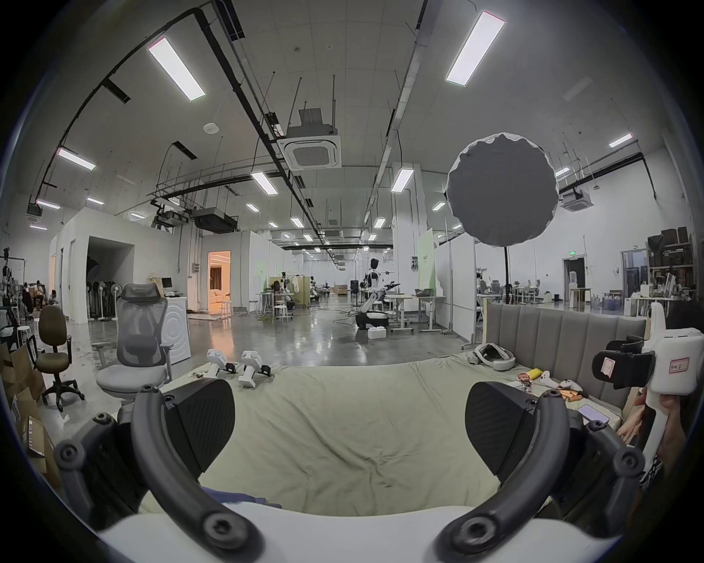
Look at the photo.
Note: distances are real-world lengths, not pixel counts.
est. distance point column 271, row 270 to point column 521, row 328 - 25.9 ft
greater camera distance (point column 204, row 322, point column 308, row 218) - point column 308, row 218
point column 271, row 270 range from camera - 25.0 ft
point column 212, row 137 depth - 13.2 ft
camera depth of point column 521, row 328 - 3.0 ft
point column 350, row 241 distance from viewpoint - 26.9 ft
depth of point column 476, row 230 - 4.4 ft
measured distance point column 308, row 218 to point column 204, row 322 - 16.7 ft
